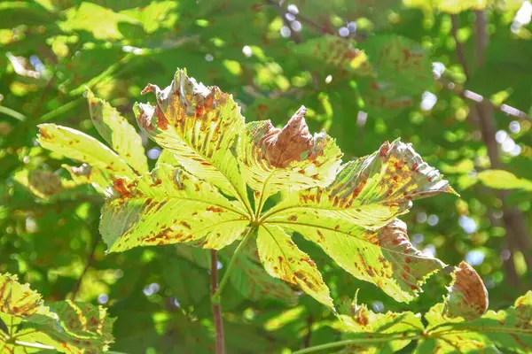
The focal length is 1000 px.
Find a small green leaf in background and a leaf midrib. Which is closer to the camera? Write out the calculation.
Small green leaf in background: at (118, 133), depth ~ 64.4 cm
Leaf midrib: at (351, 236), depth ~ 56.3 cm
Depths: 56.3 < 64.4
Answer: leaf midrib
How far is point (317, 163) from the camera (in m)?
0.51
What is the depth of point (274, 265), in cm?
58.3
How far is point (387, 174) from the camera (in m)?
0.51
